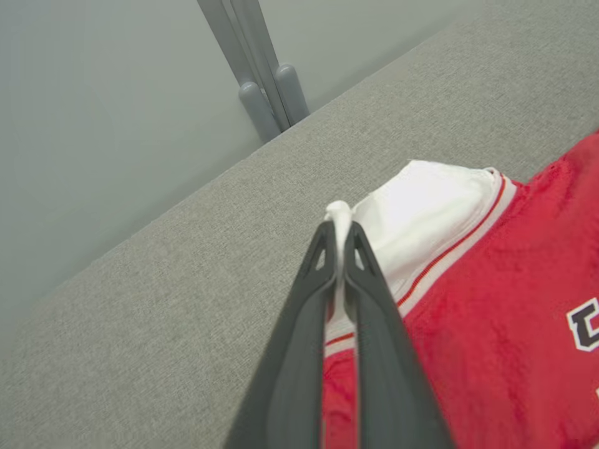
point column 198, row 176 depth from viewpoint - 613 mm
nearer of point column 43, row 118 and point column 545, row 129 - point column 545, row 129
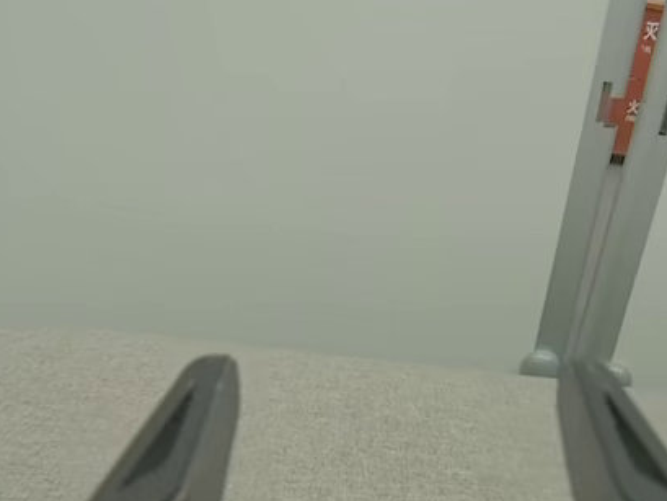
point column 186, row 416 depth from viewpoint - 93 mm
